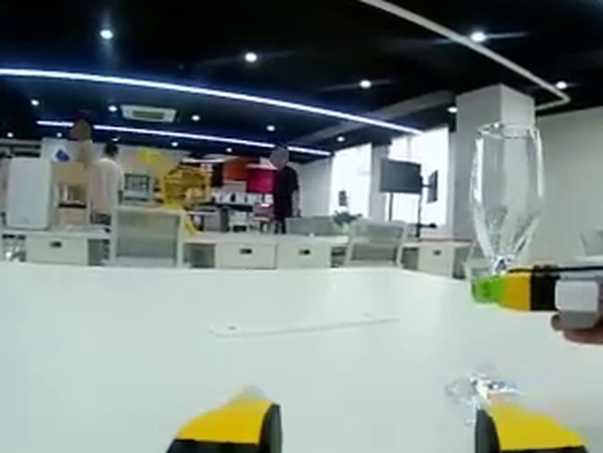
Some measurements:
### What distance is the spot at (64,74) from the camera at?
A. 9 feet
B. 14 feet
B.

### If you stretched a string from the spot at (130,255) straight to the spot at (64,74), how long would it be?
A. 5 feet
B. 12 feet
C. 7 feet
B.

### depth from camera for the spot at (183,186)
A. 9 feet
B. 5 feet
A.

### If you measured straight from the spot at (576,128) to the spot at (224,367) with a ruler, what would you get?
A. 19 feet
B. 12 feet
A.

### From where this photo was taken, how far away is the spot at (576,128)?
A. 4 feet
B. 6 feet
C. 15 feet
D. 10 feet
C.

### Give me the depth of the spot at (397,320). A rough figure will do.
2 feet

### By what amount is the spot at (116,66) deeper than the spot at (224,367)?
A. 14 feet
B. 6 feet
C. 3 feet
A.

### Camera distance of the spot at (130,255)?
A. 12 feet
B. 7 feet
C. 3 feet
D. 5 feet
B.

